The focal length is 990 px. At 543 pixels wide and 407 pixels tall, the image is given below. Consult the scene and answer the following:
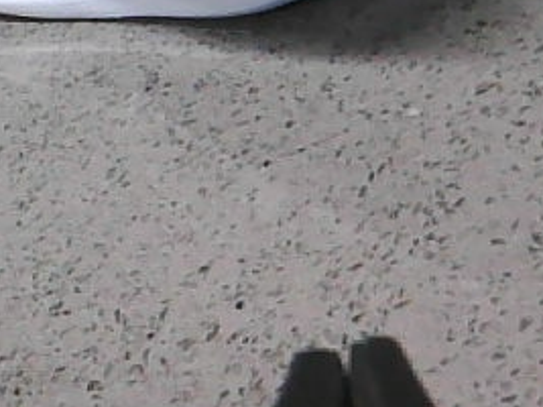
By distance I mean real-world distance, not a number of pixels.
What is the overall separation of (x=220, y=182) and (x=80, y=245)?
0.040 m

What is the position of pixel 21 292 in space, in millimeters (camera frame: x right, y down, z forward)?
(-63, 22, 261)

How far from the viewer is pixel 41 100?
1.053ft

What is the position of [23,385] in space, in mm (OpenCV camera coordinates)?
(-57, 42, 238)

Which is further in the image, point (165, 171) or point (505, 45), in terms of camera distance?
point (165, 171)

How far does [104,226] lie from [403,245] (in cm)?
8.8

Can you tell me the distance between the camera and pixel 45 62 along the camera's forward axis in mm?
336

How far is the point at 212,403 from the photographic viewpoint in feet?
0.686

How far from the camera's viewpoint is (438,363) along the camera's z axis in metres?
0.190

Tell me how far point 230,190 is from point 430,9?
0.241ft

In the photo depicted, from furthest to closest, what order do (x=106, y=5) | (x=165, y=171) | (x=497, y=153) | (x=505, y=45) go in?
1. (x=106, y=5)
2. (x=165, y=171)
3. (x=505, y=45)
4. (x=497, y=153)

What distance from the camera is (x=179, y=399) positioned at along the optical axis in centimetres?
21.4

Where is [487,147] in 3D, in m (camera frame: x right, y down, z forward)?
(0.049, -0.013, 0.221)

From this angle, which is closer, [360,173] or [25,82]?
[360,173]

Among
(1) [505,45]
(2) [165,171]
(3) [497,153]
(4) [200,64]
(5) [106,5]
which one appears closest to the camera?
(3) [497,153]

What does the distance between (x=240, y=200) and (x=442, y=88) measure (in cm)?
5.7

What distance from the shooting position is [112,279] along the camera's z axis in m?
0.249

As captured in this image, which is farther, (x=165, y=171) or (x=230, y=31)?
(x=230, y=31)

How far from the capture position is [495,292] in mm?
195

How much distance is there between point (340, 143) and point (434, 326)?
0.063 meters

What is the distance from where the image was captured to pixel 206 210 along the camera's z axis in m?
0.251

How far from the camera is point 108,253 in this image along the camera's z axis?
0.840 ft

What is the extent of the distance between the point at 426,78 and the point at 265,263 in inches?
2.46
